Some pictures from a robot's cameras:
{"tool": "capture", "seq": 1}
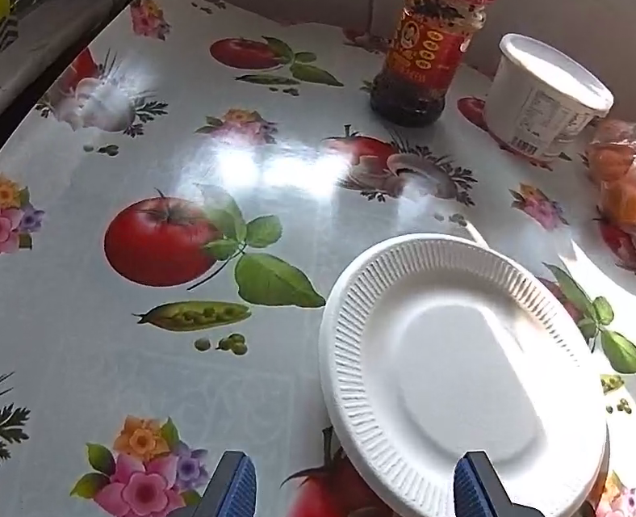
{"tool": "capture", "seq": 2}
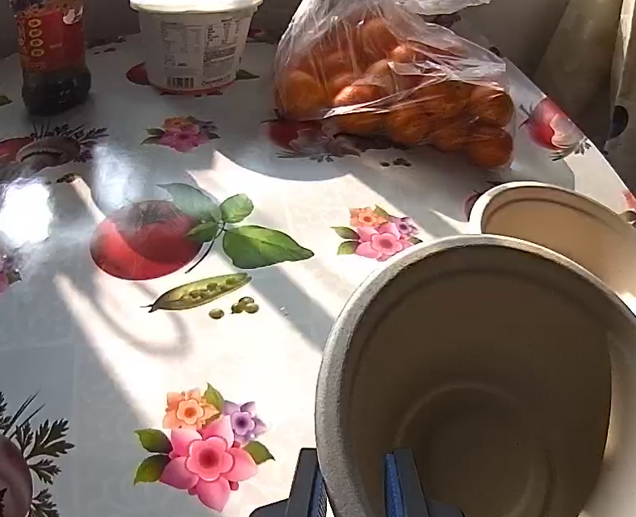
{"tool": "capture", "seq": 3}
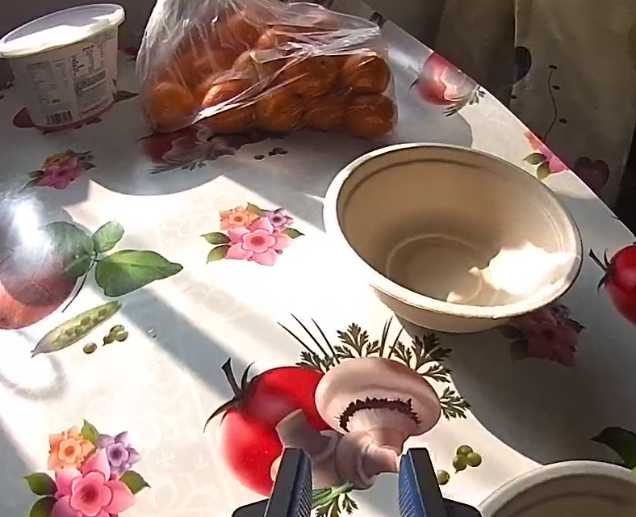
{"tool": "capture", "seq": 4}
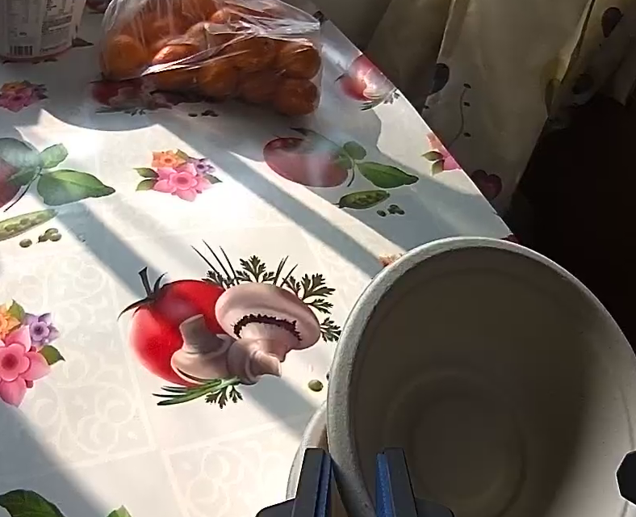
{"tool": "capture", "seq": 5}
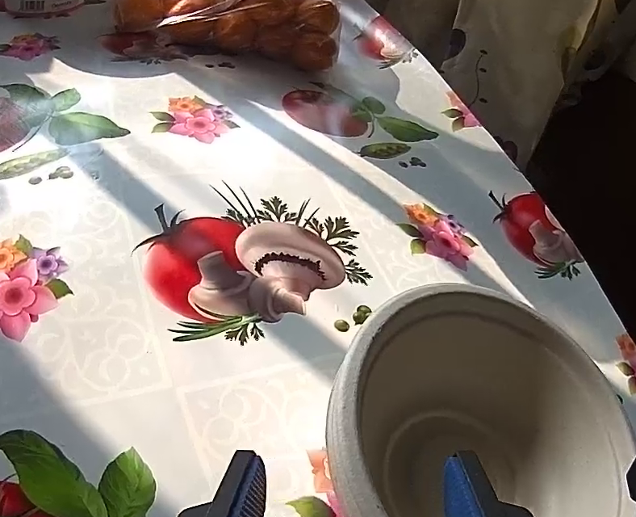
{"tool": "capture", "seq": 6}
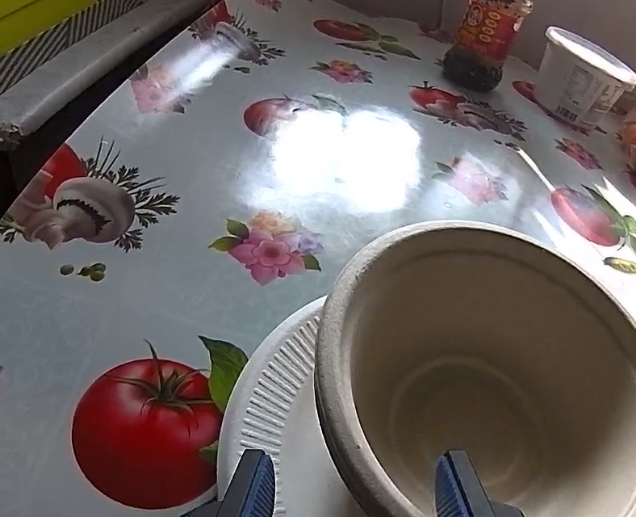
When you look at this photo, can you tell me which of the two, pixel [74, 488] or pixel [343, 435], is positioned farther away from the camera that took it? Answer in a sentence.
I think pixel [74, 488].

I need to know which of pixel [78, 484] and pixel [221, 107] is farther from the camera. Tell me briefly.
Pixel [221, 107], I'd say.

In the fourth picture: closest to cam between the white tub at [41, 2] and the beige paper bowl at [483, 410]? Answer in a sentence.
The beige paper bowl is nearer the lens.

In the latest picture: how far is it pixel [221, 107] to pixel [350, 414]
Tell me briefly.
Around 0.302 metres.

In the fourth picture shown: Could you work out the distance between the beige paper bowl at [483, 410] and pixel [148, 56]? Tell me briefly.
About 0.374 metres apart.

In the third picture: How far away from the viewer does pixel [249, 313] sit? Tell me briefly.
Depth: 0.255 metres.

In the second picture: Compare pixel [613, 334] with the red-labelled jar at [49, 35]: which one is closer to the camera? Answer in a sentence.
The nearer one is pixel [613, 334].

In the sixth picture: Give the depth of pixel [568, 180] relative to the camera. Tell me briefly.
0.398 metres or so.

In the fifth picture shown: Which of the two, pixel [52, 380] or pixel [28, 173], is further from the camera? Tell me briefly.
Pixel [28, 173], by depth.

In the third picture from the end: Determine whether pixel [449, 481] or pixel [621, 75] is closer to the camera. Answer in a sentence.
Pixel [449, 481] is closer to the camera.

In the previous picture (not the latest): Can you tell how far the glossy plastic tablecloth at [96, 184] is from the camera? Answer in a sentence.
That's 0.248 metres.

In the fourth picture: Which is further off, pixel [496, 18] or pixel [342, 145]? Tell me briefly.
pixel [496, 18]

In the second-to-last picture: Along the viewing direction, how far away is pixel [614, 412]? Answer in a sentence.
It's 0.166 metres away.

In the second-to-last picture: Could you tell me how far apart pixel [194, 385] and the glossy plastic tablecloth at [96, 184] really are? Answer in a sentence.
I'd say 0.129 metres.

